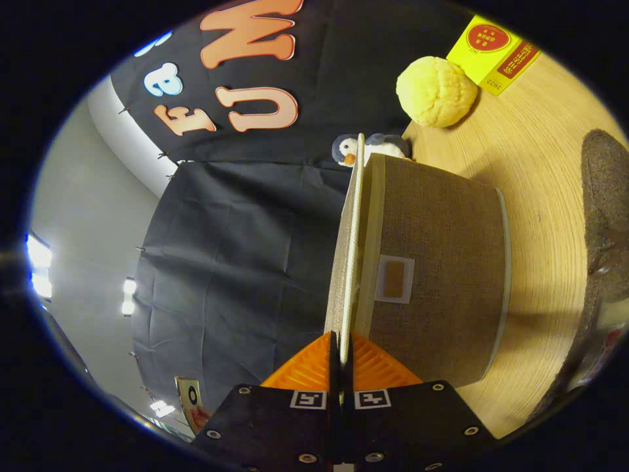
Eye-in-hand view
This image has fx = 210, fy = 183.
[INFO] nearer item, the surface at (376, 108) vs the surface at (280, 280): surface at (376, 108)
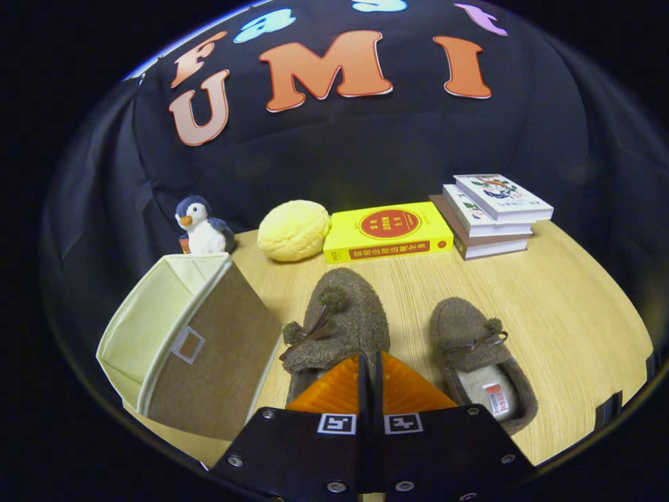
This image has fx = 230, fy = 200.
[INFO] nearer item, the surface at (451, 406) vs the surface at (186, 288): surface at (451, 406)
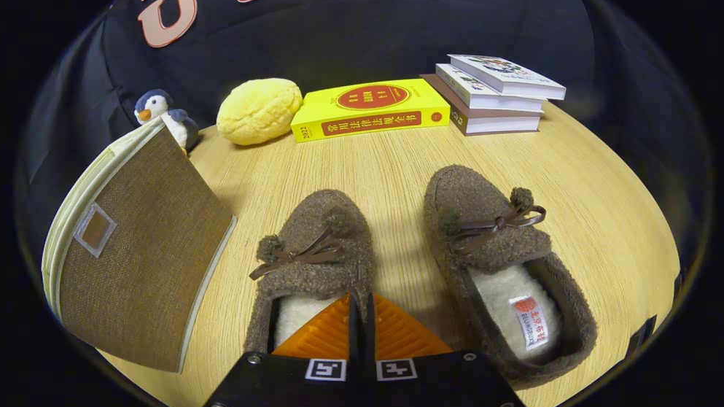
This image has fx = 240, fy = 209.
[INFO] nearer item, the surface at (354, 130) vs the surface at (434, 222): surface at (434, 222)
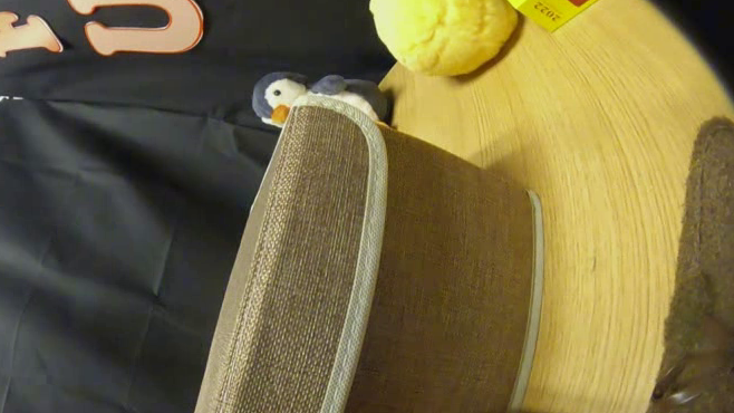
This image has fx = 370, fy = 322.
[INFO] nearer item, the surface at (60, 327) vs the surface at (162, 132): surface at (60, 327)
